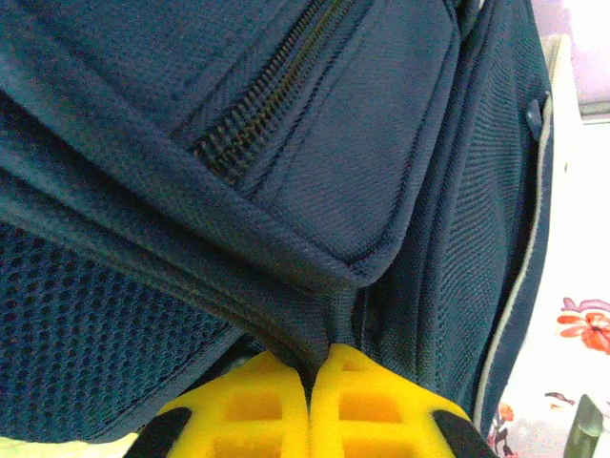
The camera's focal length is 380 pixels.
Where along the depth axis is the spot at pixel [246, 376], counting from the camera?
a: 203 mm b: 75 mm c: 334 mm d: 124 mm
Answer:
b
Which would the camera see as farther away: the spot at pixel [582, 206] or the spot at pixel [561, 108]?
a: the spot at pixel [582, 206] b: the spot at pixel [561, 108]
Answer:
a
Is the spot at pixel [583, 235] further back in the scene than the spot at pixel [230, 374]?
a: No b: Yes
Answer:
b
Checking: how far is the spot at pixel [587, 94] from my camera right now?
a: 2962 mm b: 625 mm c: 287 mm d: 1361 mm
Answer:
b
